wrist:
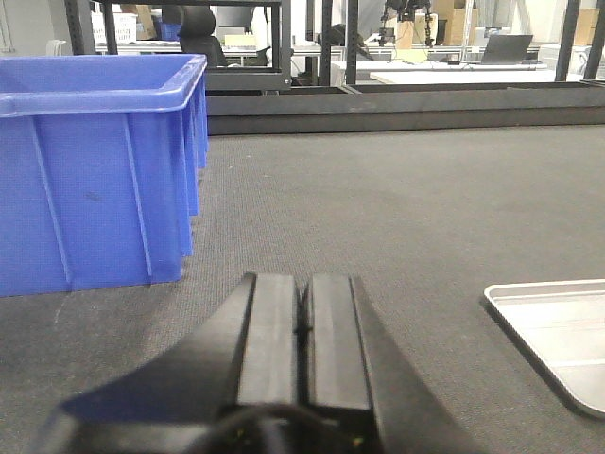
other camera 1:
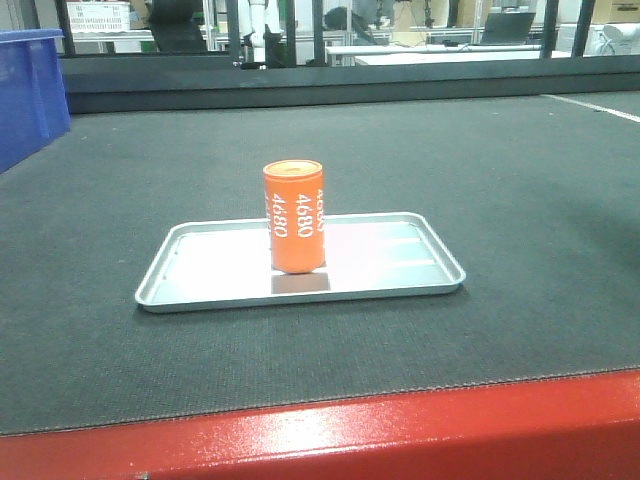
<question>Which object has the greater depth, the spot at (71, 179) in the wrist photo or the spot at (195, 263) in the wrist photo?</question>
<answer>spot at (195, 263) in the wrist photo</answer>
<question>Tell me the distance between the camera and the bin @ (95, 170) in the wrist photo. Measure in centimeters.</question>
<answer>36.2</answer>
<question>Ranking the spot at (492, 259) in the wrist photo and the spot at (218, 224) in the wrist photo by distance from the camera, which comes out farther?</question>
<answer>spot at (218, 224) in the wrist photo</answer>
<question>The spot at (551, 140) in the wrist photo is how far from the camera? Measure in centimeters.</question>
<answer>94.3</answer>
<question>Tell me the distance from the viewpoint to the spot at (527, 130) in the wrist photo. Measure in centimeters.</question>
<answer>103.9</answer>
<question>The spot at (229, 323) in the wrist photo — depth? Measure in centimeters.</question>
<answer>9.1</answer>
